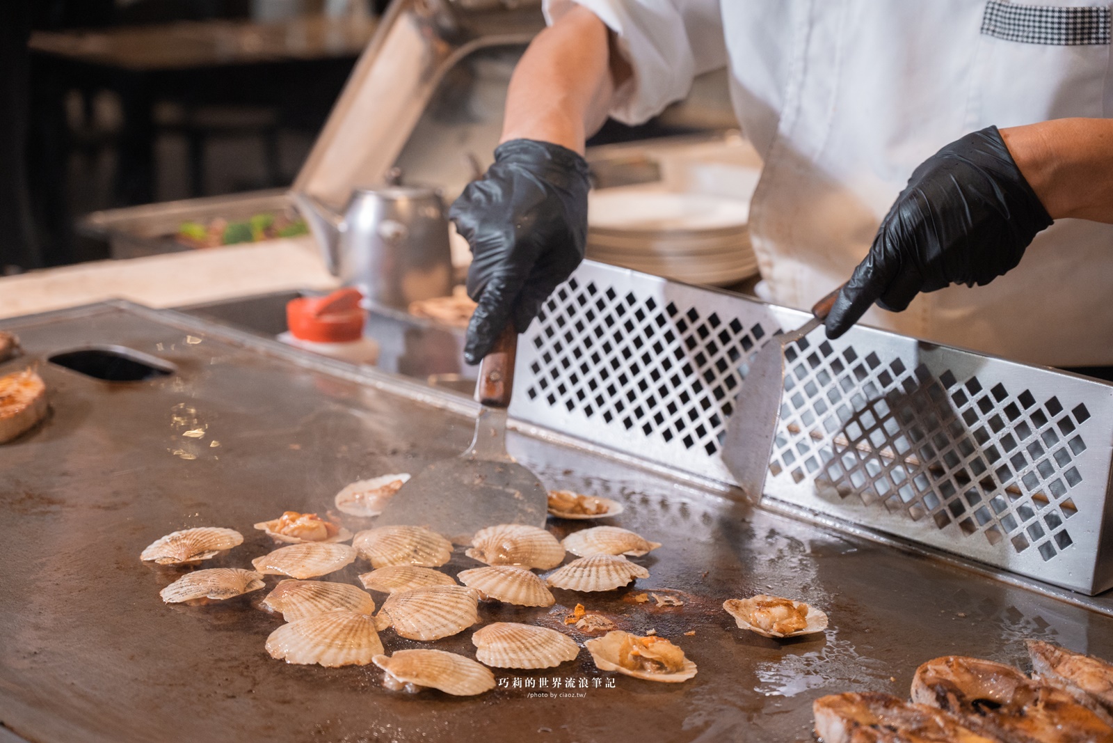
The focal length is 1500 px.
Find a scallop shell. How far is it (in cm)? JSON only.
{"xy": [434, 672], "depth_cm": 92.3}
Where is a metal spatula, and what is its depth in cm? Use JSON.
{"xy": [476, 469], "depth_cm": 111.9}
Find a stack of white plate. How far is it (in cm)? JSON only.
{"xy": [673, 235], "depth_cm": 155.0}
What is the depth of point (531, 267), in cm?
113.3
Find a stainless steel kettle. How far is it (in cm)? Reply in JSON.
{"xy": [385, 241], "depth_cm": 153.5}
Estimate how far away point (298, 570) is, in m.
1.026
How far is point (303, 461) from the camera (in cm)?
118.9
